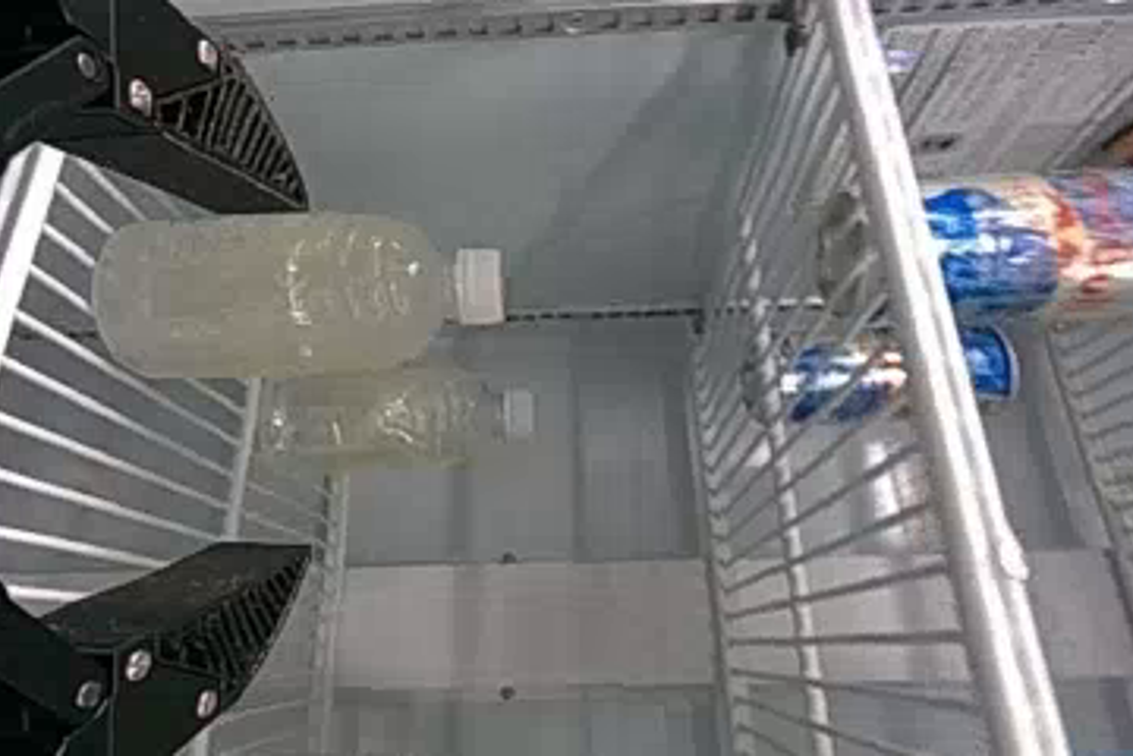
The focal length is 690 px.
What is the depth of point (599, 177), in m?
0.393
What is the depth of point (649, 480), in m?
0.539
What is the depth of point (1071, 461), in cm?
51.3
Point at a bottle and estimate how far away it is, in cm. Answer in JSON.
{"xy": [240, 294], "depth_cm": 25.6}
